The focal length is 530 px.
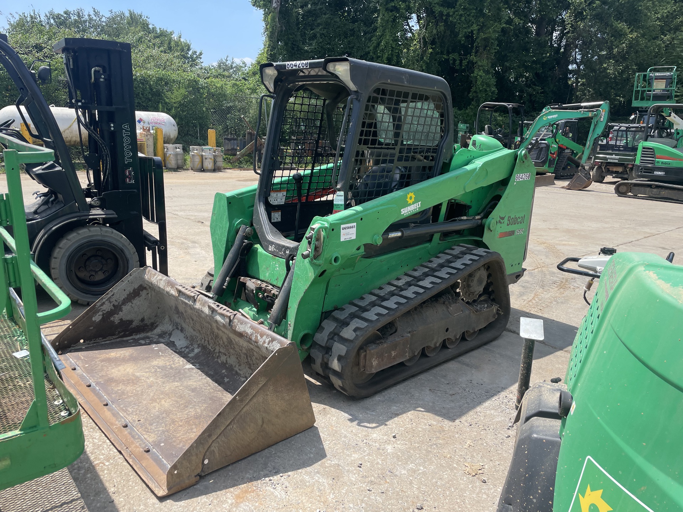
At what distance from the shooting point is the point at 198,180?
16.3 metres

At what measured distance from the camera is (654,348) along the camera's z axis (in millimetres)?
1158

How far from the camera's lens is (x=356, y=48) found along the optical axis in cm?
2578

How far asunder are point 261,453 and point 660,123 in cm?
1928

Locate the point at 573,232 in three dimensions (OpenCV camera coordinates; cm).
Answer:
(457, -47, 1036)

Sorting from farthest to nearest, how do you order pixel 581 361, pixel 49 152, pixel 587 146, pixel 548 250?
pixel 587 146 > pixel 548 250 > pixel 49 152 > pixel 581 361

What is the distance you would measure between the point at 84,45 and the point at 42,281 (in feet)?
13.2

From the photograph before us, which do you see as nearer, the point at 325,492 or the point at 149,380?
the point at 325,492

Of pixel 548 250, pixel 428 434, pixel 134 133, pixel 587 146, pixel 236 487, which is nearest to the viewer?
pixel 236 487

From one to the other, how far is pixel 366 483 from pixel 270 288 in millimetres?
1831

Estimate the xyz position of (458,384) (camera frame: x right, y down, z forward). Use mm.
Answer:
(914, 1004, 4113)

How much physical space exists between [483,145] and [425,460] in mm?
3228

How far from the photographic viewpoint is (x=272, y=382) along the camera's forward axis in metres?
2.98

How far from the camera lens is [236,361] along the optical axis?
366 centimetres

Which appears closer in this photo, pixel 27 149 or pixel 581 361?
pixel 581 361

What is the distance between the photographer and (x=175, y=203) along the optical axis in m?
11.5

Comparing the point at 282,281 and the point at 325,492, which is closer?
the point at 325,492

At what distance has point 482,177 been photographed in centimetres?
471

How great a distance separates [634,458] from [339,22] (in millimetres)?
27194

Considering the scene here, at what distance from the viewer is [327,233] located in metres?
3.56

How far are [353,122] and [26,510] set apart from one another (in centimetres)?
305

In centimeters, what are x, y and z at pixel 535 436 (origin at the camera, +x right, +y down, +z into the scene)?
(67, 62, 181)

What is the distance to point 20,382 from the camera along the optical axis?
272 centimetres
